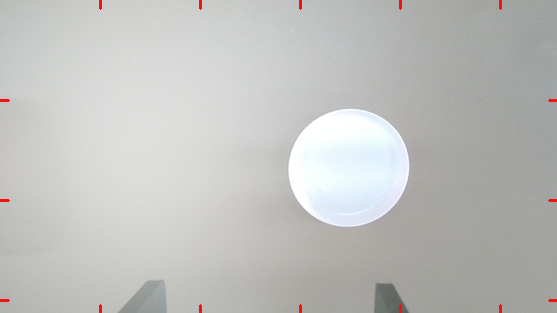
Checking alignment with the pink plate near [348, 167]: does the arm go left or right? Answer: Right.
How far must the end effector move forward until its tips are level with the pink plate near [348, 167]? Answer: 15.7 inches.
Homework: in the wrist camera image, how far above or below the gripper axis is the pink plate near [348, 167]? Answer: Up by 0.2 inches.
